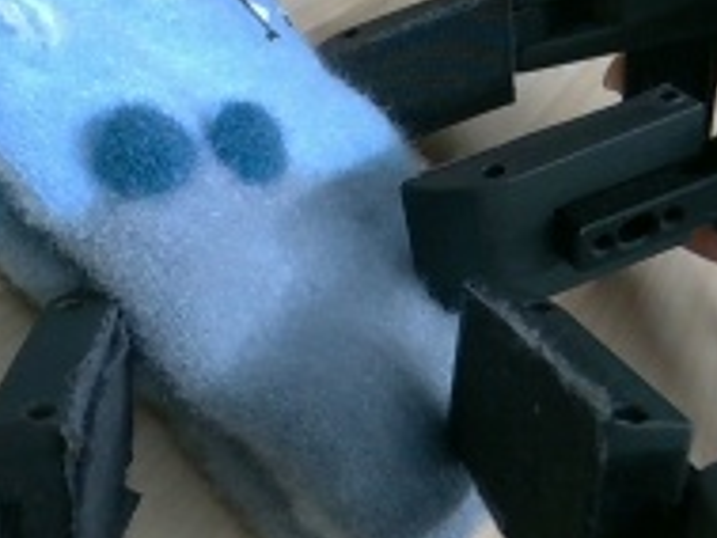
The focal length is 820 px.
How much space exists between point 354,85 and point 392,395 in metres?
0.068

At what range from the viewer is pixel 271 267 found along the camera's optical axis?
10.9cm

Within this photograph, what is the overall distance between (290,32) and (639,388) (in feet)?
0.292

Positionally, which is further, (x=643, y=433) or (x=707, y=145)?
(x=707, y=145)

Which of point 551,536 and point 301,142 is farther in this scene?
point 301,142

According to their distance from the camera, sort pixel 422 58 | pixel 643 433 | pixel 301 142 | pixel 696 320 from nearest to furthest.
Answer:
pixel 643 433
pixel 301 142
pixel 422 58
pixel 696 320

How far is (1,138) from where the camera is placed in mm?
89

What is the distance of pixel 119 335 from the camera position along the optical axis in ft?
0.279

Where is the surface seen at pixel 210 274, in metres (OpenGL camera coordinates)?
(-0.019, -0.001, -0.102)

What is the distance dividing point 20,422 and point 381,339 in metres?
0.061

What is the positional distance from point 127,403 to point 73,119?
0.035 metres

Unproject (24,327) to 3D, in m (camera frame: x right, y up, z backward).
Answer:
(-0.044, -0.008, -0.103)

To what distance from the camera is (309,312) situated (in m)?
0.110

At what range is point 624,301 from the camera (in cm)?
23.8

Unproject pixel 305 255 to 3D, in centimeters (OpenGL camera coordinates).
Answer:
(-0.8, 0.2, -11.4)

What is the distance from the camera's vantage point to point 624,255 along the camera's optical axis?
11.4 cm

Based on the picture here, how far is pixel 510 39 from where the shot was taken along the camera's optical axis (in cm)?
16.1

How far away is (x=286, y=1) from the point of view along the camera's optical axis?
0.179 metres

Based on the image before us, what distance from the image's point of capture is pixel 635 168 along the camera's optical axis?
10.8 centimetres

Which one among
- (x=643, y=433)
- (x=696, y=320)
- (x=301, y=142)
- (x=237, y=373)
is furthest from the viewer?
(x=696, y=320)

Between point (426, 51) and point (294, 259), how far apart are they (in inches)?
2.41

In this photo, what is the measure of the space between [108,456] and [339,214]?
57 mm

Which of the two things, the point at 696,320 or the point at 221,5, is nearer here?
the point at 221,5
